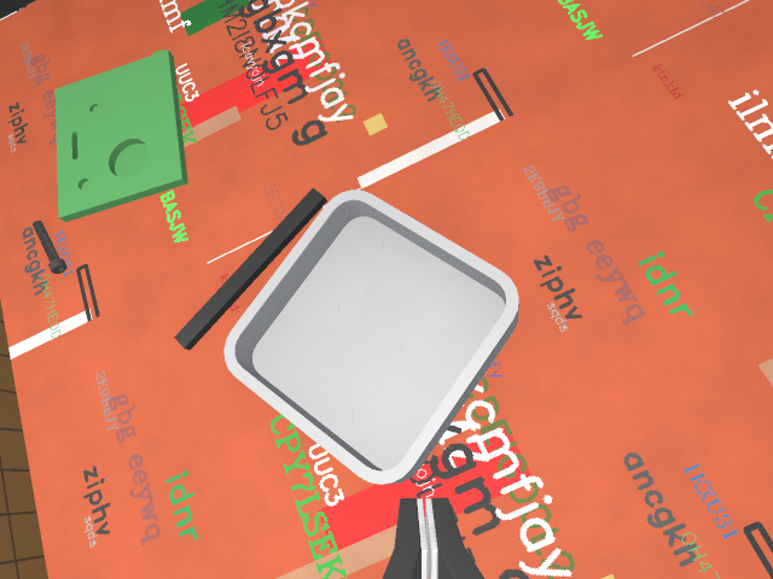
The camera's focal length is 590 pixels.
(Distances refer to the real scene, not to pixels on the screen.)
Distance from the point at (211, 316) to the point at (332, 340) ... 10 centimeters
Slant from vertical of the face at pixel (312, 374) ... 90 deg
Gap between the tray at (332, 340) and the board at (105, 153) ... 14 centimeters
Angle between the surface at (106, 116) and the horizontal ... 0 deg
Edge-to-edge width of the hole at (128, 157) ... 4 centimeters
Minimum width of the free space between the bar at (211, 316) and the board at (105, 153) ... 10 centimeters
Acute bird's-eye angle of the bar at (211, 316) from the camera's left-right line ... 47 deg
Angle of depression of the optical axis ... 69 deg
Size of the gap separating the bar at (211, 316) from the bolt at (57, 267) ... 13 centimeters
